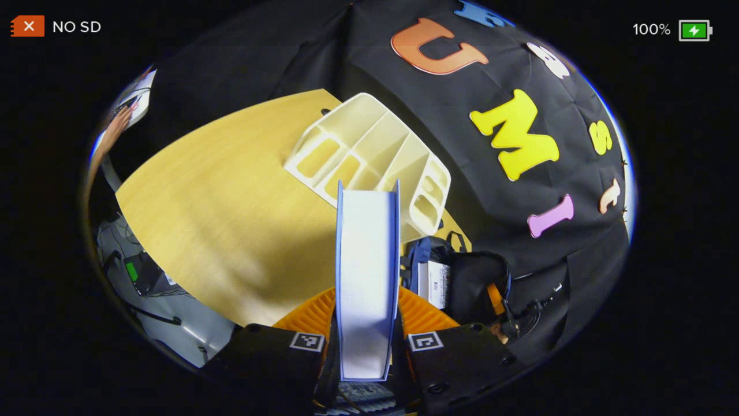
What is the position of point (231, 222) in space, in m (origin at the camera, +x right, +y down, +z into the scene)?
(-0.227, 0.023, 0.242)

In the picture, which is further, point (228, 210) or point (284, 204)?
point (284, 204)

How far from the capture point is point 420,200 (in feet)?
1.304

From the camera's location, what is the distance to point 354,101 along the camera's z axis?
13.77 inches

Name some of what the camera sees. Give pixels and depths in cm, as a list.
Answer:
- white bookshelf [369,156]: 48.2 cm
- pale blue-edged book [366,271]: 11.3 cm
- wooden table [219,219]: 22.7 cm
- open bag [461,277]: 47.6 cm

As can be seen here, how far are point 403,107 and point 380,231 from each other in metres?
0.582

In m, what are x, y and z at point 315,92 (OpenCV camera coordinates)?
(-0.184, -0.467, 0.492)

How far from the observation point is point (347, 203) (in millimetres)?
125

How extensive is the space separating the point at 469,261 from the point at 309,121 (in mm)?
651

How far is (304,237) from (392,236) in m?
0.245

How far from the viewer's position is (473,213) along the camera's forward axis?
2.400 feet

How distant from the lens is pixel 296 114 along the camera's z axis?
40.9 cm

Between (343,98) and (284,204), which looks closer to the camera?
(284,204)

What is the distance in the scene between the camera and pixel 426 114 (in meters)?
0.516

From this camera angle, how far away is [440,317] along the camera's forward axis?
8.8 cm

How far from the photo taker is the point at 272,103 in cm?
37.2

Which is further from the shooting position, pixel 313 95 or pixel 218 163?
pixel 313 95

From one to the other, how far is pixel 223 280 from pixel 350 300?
0.235 metres
